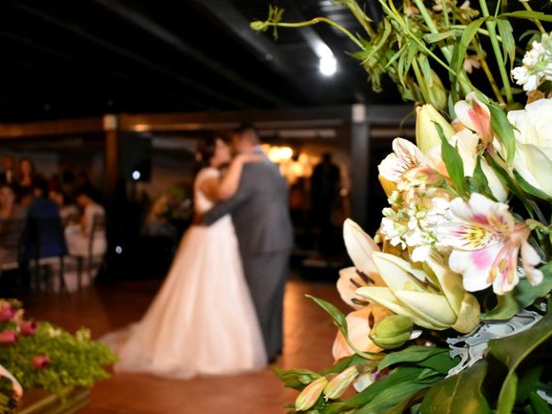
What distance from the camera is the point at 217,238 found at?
4.04m

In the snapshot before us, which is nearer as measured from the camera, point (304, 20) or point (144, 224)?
point (304, 20)

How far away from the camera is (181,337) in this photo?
386cm

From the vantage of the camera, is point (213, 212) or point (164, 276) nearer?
point (213, 212)

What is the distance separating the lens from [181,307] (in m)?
3.93

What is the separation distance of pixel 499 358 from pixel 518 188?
6.8 inches

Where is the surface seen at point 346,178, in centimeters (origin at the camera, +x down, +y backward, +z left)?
(-52, -1022, -131)

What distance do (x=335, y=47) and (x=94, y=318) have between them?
341 cm

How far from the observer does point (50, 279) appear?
275 inches

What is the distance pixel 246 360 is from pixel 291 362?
0.41 meters

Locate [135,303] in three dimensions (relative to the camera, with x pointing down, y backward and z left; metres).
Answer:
(1.09, -6.20, 1.58)

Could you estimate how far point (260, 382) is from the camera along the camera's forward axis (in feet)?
11.8

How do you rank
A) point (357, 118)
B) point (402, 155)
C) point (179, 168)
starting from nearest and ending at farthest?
point (402, 155) < point (357, 118) < point (179, 168)

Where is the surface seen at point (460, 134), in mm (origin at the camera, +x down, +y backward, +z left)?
(-70, -528, -178)

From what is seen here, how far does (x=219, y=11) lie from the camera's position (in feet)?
13.8

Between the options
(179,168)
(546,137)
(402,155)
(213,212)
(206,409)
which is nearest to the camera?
(546,137)

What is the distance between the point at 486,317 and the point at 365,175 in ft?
24.6

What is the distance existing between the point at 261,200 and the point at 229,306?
0.80 m

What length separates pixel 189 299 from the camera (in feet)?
12.9

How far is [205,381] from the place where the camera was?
11.8 ft

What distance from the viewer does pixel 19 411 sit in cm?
126

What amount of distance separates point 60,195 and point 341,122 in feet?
13.6

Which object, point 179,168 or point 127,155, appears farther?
point 179,168
